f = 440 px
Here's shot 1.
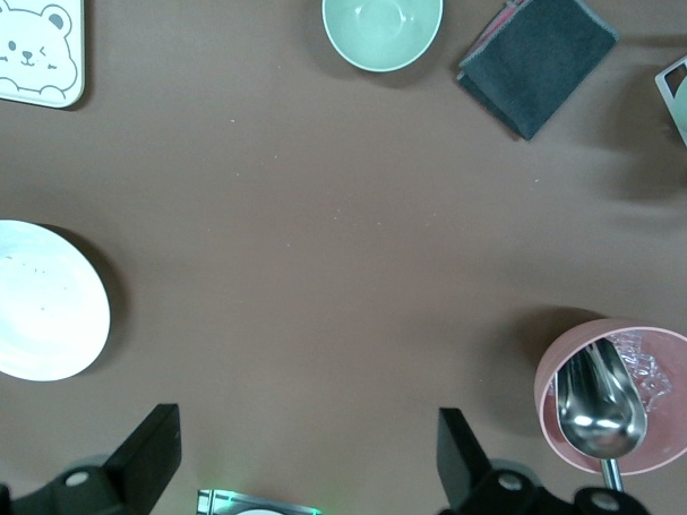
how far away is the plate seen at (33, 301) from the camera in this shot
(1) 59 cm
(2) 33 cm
1
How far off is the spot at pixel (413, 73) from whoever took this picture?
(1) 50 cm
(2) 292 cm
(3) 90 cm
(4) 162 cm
1
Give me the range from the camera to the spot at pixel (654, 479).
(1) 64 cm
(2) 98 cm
1
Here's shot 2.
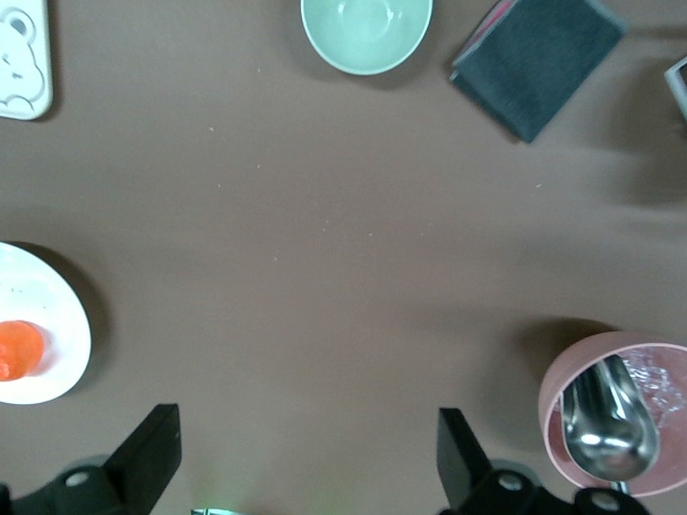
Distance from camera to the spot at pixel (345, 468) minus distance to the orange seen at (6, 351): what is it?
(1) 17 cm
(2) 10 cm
2
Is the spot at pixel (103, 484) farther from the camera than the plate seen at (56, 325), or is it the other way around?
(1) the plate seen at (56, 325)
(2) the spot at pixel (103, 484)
1
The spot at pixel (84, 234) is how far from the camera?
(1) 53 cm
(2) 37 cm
1
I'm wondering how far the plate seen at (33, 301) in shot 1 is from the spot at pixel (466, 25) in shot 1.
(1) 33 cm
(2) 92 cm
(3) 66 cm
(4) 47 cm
3
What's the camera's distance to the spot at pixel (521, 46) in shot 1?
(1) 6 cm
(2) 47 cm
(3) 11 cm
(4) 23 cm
2
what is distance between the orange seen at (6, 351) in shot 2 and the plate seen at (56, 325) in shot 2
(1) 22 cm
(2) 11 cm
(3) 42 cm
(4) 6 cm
4
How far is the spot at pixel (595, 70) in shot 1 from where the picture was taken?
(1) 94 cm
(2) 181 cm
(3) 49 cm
3
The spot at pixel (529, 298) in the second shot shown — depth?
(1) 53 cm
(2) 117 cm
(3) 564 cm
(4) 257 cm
1
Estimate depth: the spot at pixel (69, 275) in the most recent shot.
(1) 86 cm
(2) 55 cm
2
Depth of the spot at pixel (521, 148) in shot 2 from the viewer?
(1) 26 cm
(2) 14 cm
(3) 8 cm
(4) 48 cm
4
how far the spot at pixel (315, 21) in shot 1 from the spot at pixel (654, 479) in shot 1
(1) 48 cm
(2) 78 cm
2
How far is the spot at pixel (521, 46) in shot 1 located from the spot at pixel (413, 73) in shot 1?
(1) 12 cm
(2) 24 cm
1
